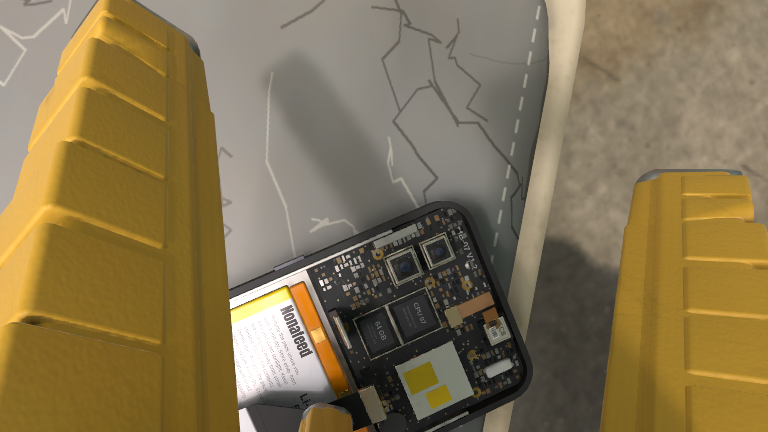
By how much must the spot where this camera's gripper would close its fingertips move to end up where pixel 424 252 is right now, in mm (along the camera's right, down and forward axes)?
(14, 5, 51)

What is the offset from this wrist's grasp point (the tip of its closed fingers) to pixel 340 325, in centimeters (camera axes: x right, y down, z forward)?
(-1.5, 2.8, 3.6)

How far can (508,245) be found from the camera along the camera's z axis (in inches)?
7.87

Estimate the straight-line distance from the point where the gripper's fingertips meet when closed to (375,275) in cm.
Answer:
5.3

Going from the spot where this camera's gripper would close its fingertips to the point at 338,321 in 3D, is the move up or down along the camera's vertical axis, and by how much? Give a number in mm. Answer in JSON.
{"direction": "down", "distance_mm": 27}

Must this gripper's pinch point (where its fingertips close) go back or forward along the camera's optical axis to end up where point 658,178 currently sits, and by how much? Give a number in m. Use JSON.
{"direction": "back", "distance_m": 0.019}

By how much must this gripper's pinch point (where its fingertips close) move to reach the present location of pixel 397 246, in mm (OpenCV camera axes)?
(4, 3, 52)

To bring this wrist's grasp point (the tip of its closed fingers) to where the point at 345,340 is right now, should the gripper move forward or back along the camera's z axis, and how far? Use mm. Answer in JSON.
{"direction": "forward", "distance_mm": 37}

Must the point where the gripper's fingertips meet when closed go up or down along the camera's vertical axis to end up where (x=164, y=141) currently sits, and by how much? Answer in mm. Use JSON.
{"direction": "up", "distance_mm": 18}

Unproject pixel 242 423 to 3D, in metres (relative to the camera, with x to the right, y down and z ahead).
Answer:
(-0.045, 0.066, 0.170)

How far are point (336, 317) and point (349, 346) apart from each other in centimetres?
1.0

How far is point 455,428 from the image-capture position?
196 millimetres

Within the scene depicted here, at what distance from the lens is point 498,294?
7.42 inches

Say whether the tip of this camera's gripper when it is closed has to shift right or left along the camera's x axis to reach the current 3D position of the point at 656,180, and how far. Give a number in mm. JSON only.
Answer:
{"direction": "right", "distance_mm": 59}

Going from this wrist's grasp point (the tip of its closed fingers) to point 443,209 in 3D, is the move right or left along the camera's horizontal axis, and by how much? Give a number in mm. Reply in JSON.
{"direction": "right", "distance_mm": 20}

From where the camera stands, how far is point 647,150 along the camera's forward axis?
2.149 ft

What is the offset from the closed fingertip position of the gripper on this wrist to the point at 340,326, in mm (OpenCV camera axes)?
(-15, 28, 36)

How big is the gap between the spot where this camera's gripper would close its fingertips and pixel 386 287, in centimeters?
5.5
